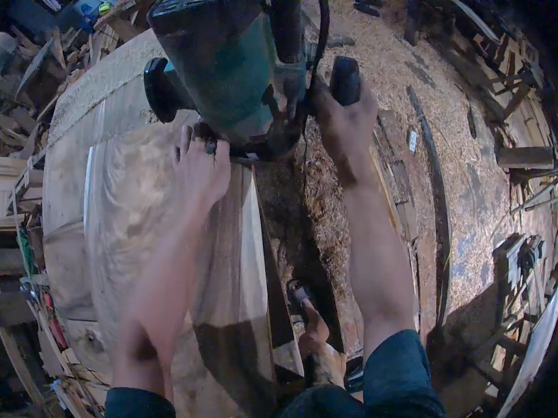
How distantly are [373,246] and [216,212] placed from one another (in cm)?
23.9

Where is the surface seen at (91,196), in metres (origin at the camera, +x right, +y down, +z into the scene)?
(-0.413, -0.031, 0.340)

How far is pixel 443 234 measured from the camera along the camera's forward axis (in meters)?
1.116

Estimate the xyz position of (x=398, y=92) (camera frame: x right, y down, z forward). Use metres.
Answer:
(0.926, -0.870, 1.257)

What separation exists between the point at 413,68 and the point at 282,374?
7.035ft

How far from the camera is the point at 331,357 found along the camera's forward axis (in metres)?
0.566

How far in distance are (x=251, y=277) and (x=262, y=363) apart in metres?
0.158

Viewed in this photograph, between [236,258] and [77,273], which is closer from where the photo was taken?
[236,258]

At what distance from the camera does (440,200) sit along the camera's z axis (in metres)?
1.155

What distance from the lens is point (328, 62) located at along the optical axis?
129.8 centimetres

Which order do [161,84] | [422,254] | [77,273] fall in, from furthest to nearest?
[422,254] → [77,273] → [161,84]

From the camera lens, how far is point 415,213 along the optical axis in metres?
1.122

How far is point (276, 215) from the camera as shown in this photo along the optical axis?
3.820 feet

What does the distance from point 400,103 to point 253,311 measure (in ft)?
5.328

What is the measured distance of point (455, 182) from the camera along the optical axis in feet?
3.968

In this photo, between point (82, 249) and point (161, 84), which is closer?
point (161, 84)

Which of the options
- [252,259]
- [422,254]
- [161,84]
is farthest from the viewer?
[422,254]

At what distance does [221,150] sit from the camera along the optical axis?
0.296 m

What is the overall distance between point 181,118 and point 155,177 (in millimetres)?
122

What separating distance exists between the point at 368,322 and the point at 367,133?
0.820ft

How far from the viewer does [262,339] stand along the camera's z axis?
29.8cm

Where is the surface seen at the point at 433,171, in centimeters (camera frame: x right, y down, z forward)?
(109.0, -26.2, 119.5)
